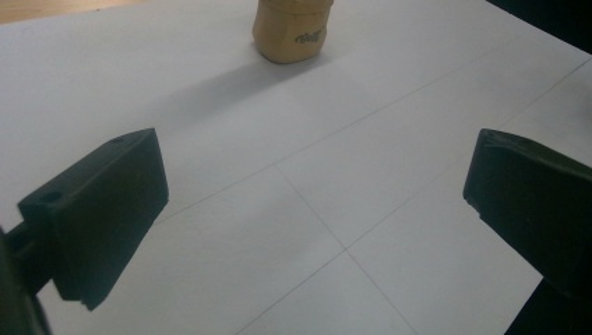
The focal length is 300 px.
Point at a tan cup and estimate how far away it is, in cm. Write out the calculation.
Pixel: (291, 21)
Edges: (253, 31), (326, 31)
Span in pixels = 326 - 253 = 73 px
True span: about 8.1 cm
Depth = focal length * true span / span in pixels = 300 * 8.1 / 73 = 33.3 cm
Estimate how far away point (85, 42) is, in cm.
31.9
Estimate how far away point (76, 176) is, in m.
0.06
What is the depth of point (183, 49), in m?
0.34
